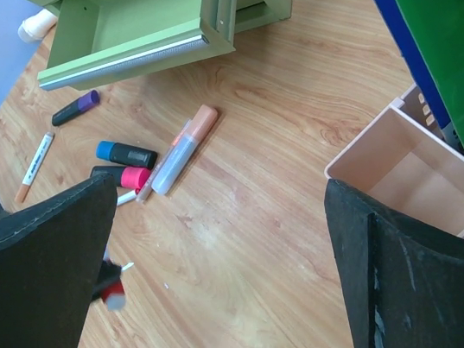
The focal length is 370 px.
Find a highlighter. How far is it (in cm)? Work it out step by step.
Location: (203, 121)
Endpoints: (156, 191), (211, 108)
Apparent size = √((211 − 156)² + (191 − 108)²) = 100 px
True size ≈ 11.6 cm
Depth = focal length × true size ÷ apparent size = 370 × 11.6 ÷ 100 = 42.9 cm
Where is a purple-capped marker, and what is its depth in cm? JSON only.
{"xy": [85, 102], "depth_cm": 58.0}
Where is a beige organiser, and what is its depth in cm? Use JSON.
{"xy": [397, 162], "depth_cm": 30.6}
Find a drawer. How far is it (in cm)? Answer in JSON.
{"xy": [147, 22], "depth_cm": 44.6}
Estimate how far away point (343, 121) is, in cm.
35.2
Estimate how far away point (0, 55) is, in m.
0.792
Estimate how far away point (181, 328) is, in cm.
36.3
